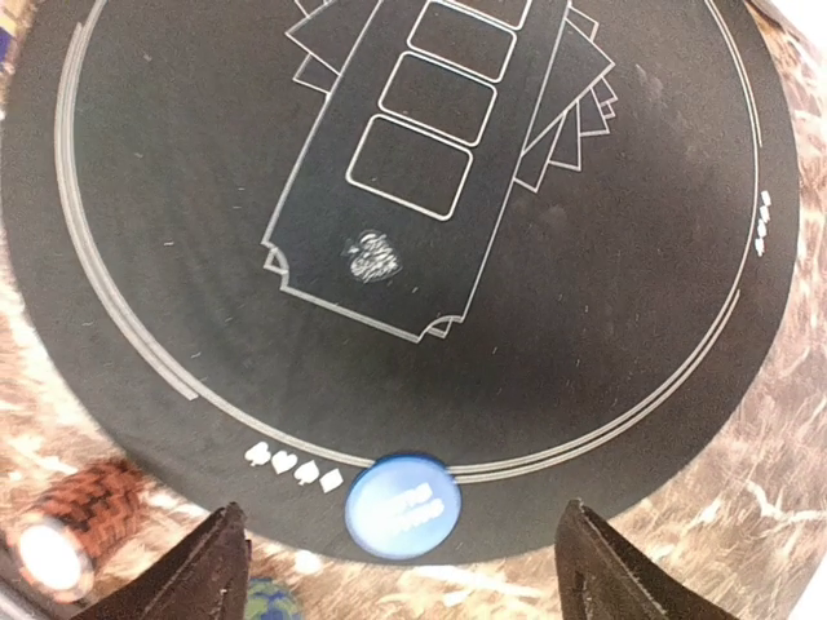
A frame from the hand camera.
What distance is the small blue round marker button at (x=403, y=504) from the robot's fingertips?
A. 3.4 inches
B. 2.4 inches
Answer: A. 3.4 inches
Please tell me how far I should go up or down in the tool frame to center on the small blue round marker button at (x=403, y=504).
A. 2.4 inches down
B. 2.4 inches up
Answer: A. 2.4 inches down
